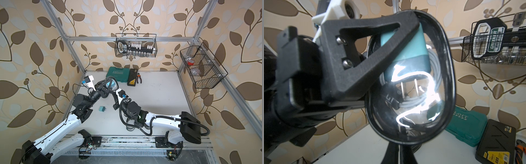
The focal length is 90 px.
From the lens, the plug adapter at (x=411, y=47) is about 75 millimeters away.
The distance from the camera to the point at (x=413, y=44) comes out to 75 millimeters.
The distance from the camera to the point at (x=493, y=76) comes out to 433 millimeters.
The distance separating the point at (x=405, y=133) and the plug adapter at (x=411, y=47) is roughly 65 millimeters.
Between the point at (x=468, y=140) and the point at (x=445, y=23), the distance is 546 millimeters.
